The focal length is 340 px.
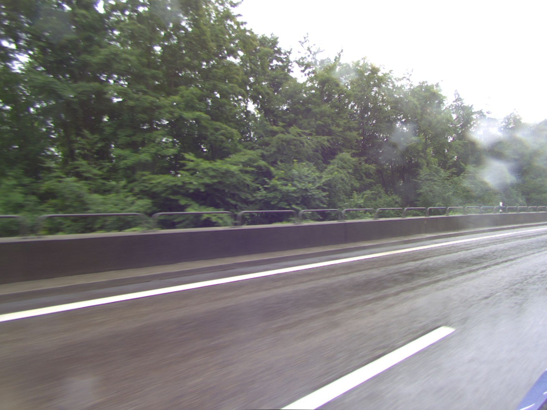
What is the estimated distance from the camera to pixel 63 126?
22311 mm

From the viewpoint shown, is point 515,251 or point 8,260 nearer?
point 8,260

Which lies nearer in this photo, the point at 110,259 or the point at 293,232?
the point at 110,259

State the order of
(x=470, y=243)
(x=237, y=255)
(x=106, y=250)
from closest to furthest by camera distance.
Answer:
(x=106, y=250) < (x=237, y=255) < (x=470, y=243)

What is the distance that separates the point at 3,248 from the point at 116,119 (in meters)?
12.3

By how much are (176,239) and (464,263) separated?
6.91m

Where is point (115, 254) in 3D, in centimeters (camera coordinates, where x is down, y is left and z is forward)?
(95, 314, 690)

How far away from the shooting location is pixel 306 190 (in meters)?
17.4

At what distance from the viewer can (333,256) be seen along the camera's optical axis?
927cm

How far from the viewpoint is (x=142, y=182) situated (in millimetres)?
14953

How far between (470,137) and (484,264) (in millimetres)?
41751

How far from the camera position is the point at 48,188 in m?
13.1

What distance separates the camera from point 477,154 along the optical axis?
47.8m

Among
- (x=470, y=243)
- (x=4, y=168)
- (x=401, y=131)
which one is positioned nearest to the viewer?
(x=470, y=243)

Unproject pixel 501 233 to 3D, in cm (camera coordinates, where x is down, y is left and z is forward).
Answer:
(130, -1086, 1581)

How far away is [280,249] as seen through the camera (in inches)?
374

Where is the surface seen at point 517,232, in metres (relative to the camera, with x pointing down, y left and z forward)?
(1.31, -12.25, 16.61)

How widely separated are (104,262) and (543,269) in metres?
9.50

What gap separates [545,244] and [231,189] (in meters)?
13.6

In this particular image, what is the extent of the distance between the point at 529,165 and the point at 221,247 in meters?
52.1

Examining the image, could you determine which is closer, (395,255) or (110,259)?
(110,259)

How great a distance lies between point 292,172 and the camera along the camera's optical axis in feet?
59.7

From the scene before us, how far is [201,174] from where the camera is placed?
1441 centimetres
